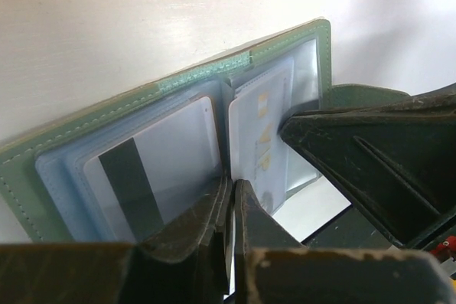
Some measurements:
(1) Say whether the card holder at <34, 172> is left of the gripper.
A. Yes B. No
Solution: A. Yes
